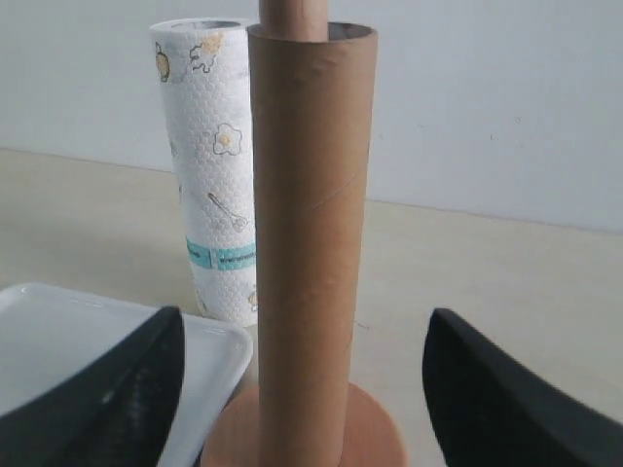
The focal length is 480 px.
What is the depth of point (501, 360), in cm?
9.2
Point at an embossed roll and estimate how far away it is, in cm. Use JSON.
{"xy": [200, 53], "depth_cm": 31.7}
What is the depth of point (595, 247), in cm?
53.2
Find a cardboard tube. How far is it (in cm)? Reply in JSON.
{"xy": [312, 89], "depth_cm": 16.9}
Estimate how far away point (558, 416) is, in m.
0.073
